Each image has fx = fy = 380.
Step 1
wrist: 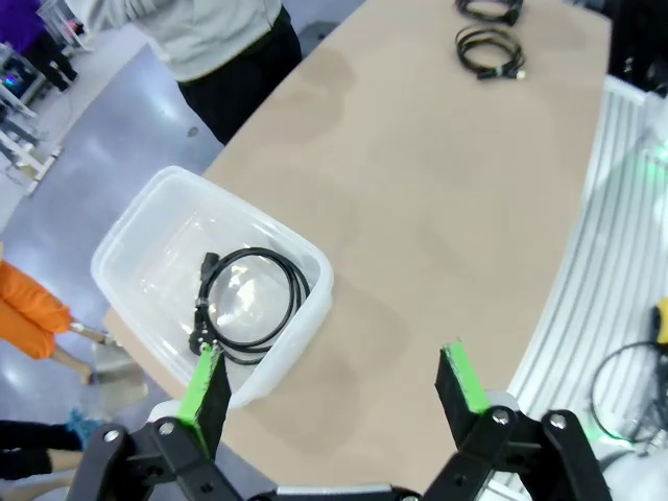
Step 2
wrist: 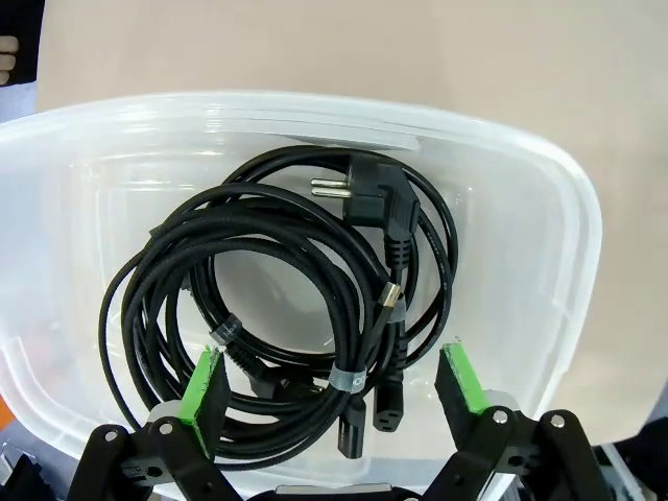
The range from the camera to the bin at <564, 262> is 13 cm.
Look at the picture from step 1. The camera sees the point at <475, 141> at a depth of 56 cm.
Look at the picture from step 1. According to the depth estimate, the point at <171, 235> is 57 cm from the camera.
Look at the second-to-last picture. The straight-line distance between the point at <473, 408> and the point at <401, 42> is 78 cm.
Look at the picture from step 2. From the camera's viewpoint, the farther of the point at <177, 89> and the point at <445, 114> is the point at <177, 89>.
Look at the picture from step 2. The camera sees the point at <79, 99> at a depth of 23 cm.
